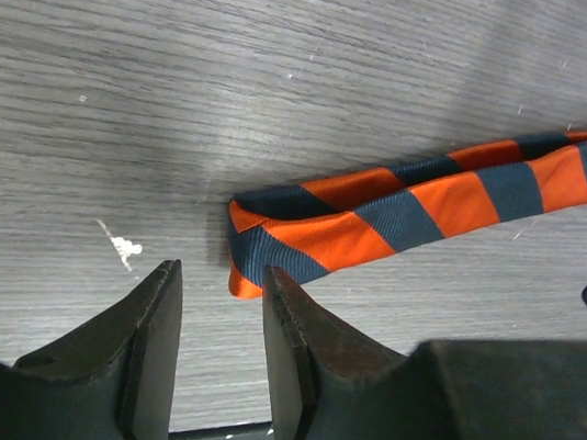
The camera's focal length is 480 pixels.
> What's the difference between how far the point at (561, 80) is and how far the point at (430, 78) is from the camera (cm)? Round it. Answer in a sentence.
The distance from the camera to the point at (561, 80) exceeds that to the point at (430, 78) by 3 cm.
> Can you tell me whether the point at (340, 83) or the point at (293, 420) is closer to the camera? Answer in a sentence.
From the camera's viewpoint, the closer of the point at (340, 83) and the point at (293, 420) is the point at (293, 420).
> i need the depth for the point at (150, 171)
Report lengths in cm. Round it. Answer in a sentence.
In this image, the depth of the point at (150, 171) is roughly 15 cm.
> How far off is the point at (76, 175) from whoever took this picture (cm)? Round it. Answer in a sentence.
From the lens, the point at (76, 175) is about 14 cm away.
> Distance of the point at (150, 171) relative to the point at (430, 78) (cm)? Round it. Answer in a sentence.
The vector from the point at (430, 78) to the point at (150, 171) has a length of 11 cm.
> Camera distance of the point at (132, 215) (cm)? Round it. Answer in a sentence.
Looking through the camera, the point at (132, 215) is about 15 cm away.
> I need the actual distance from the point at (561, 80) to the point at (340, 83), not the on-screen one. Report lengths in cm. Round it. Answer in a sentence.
The vector from the point at (561, 80) to the point at (340, 83) has a length of 10 cm.
